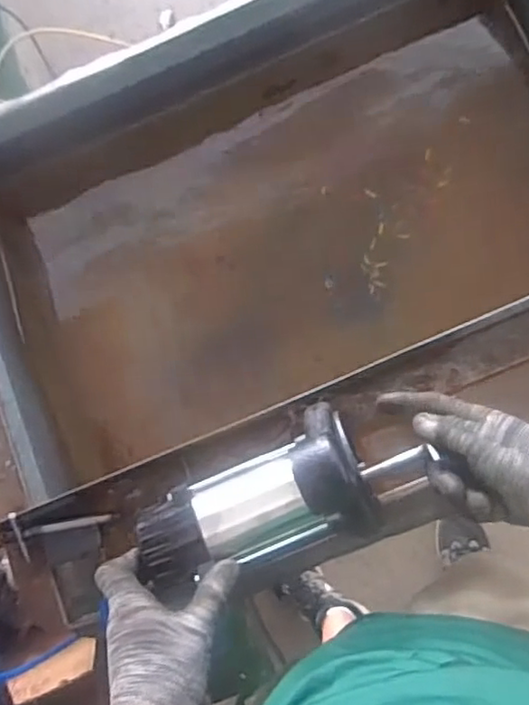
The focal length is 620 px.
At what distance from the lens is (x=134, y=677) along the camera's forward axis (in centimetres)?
44.1

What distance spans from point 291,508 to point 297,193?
18.34 inches

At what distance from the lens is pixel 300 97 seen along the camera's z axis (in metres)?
0.810

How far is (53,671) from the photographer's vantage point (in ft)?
4.043

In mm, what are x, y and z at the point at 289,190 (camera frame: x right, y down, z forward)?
(39, -206, 833)

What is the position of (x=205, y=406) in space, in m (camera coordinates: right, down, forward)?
(-0.072, 0.076, 0.832)

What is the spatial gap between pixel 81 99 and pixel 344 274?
0.367m

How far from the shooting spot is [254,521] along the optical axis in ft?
1.685

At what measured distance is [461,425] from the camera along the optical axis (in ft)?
1.585

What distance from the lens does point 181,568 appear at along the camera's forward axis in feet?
1.716

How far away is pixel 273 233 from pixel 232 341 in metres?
0.153

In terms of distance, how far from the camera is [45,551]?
24.73 inches

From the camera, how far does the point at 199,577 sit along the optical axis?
51.4 centimetres

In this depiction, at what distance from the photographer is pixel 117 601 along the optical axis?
0.488 metres

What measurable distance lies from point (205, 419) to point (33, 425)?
20.8 centimetres

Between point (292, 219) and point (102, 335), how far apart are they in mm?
287

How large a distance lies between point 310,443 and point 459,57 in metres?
0.572

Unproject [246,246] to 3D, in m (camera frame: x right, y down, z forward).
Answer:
(-0.017, -0.134, 0.843)
